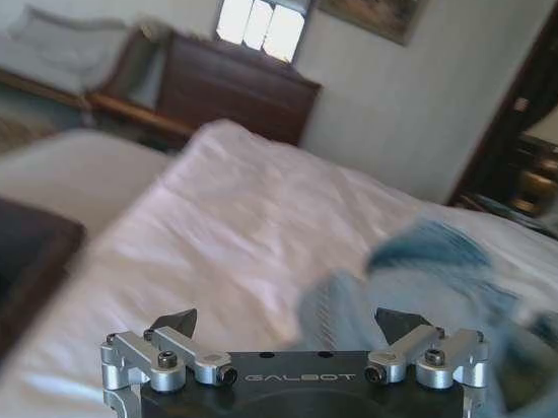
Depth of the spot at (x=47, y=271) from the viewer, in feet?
1.3 ft.

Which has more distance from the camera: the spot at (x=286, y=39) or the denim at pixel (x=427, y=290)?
The spot at (x=286, y=39).

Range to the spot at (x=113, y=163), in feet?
4.3 ft.

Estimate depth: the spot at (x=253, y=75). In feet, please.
9.8 ft.

